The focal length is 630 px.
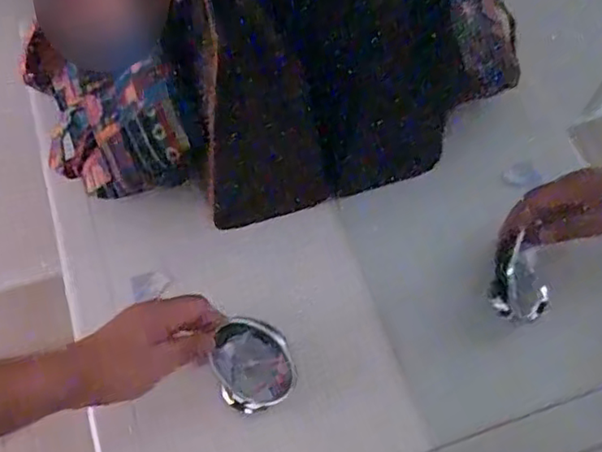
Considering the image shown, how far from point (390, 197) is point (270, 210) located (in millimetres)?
142

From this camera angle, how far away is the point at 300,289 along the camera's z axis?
29.85 inches

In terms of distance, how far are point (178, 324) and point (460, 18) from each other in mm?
421

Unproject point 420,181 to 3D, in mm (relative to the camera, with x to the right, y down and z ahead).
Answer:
(139, -52, 733)

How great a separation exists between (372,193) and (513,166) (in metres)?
0.168

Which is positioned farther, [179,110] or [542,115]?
[542,115]

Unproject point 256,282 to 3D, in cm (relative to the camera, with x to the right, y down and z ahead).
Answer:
(-5.3, 6.7, 74.4)

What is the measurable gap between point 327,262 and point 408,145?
0.166 m

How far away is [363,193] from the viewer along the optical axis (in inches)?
28.60

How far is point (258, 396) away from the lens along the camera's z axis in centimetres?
57.4

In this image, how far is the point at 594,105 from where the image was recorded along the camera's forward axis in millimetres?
699

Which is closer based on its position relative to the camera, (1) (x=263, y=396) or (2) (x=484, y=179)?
(1) (x=263, y=396)

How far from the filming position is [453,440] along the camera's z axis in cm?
59.4

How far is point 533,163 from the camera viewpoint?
0.733 metres

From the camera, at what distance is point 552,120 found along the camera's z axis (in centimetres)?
71.4

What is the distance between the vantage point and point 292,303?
0.761m

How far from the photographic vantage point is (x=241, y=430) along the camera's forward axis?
593mm

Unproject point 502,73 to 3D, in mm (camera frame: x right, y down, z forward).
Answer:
(222, -168, 695)

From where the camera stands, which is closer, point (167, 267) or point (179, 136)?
point (179, 136)

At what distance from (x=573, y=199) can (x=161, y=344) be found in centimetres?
39.5

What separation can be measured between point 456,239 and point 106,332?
0.429 meters
